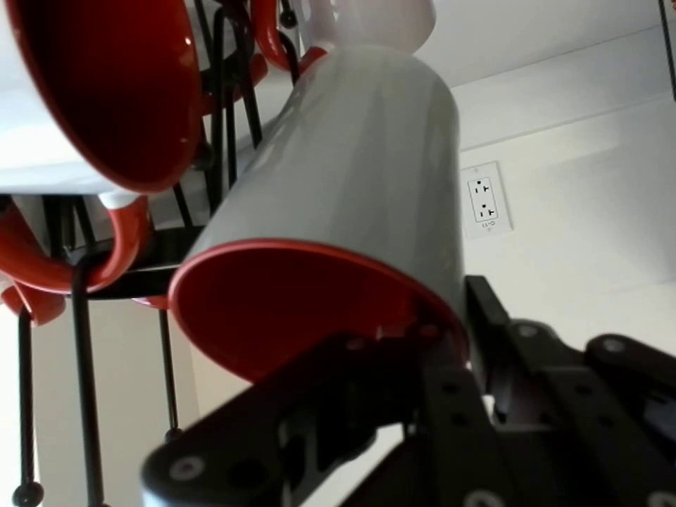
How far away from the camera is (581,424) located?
8.7cm

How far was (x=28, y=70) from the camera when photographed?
4.87 inches

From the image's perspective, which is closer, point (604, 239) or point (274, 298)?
point (274, 298)

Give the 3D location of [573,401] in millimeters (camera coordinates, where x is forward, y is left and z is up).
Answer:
(93, -43, -27)

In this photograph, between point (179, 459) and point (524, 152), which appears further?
point (524, 152)

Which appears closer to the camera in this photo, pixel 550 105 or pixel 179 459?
pixel 179 459

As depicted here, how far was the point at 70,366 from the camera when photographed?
681 millimetres

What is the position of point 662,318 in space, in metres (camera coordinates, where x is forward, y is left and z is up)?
(0.723, -0.461, -0.093)

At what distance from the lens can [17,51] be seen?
0.123m

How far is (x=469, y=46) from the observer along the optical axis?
69.4cm

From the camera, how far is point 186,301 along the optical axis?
0.153m

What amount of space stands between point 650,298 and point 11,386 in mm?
848

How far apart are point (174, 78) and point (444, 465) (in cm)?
14.3

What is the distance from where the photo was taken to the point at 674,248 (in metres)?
0.723

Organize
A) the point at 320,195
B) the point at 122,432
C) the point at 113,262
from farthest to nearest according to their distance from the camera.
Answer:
the point at 122,432, the point at 113,262, the point at 320,195

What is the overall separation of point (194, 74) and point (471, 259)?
0.684m

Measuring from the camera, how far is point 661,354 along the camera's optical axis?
0.116 m

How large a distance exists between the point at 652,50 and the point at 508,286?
39.7cm

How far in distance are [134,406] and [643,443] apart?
0.794 metres

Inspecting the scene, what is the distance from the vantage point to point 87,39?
15.7 centimetres

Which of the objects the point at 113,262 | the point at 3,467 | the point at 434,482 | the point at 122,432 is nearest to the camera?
the point at 434,482

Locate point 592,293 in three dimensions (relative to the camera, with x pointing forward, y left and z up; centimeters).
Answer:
(75.1, -37.5, -6.0)

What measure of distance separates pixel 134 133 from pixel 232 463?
0.112 m
